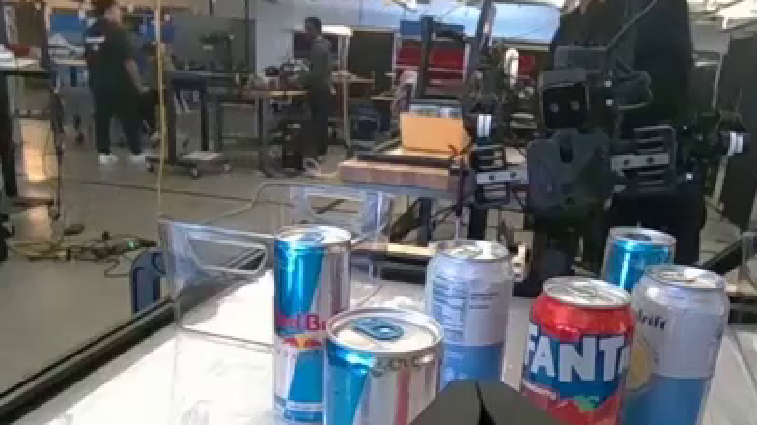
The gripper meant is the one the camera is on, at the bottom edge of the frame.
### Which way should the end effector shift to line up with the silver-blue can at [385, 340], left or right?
left

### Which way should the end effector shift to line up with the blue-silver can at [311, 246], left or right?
left

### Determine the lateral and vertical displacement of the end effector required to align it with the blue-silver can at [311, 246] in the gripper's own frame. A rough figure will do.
It's 9 cm to the left and 5 cm down.

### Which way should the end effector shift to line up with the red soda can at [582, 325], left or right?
right

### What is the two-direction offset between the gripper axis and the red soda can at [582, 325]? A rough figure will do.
The sideways and vertical offset from the gripper's axis to the red soda can at [582, 325] is 8 cm to the right and 8 cm down.

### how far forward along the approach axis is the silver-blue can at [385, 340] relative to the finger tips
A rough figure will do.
Close to 15 cm.

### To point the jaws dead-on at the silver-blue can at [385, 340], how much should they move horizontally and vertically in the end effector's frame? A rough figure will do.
To center the silver-blue can at [385, 340] on the tool axis, the gripper moves 3 cm to the left and 5 cm down.

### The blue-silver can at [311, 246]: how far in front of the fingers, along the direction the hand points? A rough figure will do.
31 cm along the approach axis.

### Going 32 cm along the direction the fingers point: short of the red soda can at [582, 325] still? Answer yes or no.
No

